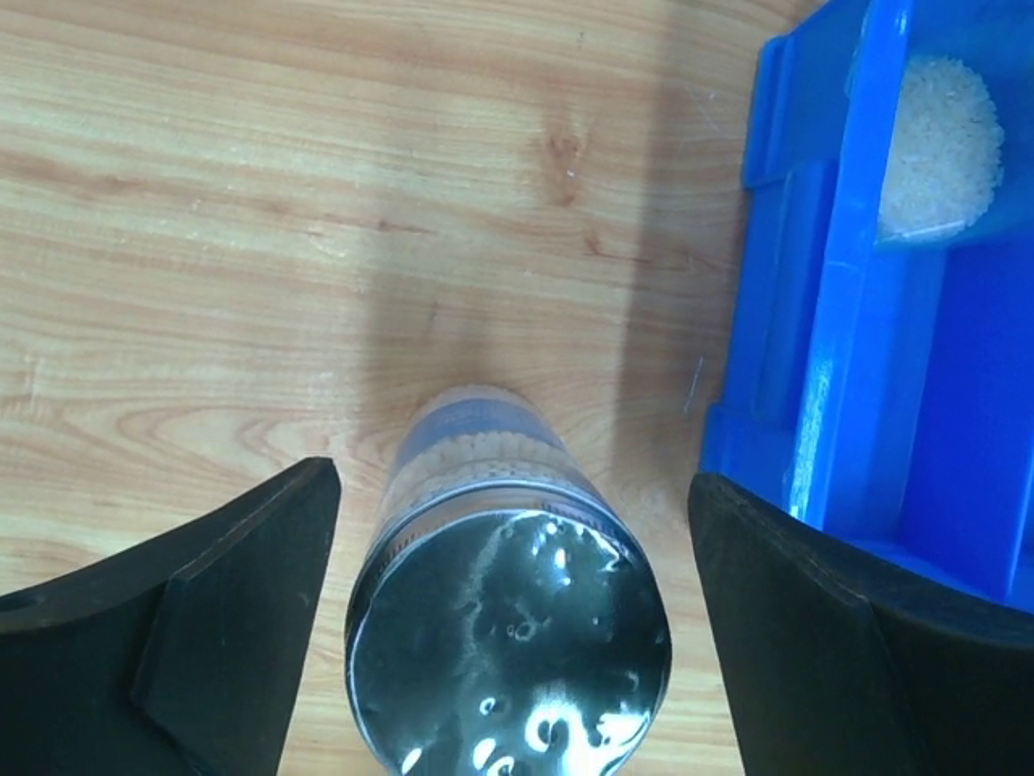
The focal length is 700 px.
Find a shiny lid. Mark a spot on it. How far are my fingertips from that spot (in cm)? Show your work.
Where the fingertips would meet: pixel (509, 482), depth ≈ 14.9 cm
Shiny lid: pixel (508, 634), depth ≈ 11.5 cm
Forward = object depth - fingertip depth = 11.5 - 14.9 = -3.4 cm
Right of the fingertips ≈ 0.0 cm
Down from the fingertips ≈ 2.1 cm
Total distance = √(forward² + right² + down²) = √((-3.4)² + 0.0² + 2.1²) = 4.0 cm
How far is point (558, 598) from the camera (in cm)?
11.6
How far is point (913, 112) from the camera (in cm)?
21.9
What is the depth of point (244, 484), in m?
0.26
